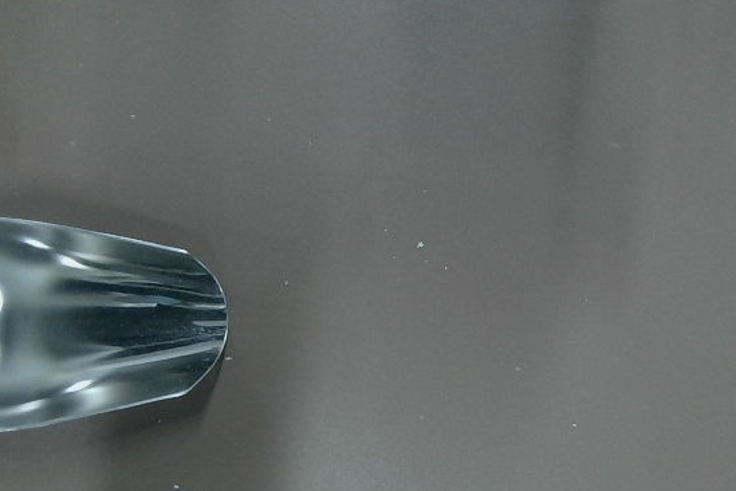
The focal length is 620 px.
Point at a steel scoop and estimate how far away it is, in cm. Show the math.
Position in the image: (82, 323)
Edge pixels: (91, 231), (91, 415)
Size in pixels = 415 − 231 = 184 px
Actual size ≈ 9.0 cm
Distance from the camera = focal length × actual size ÷ size in pixels = 620 × 9.0 ÷ 184 = 30.3 cm
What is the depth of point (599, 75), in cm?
31.4
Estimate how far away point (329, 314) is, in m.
0.32
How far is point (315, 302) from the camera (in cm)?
31.9
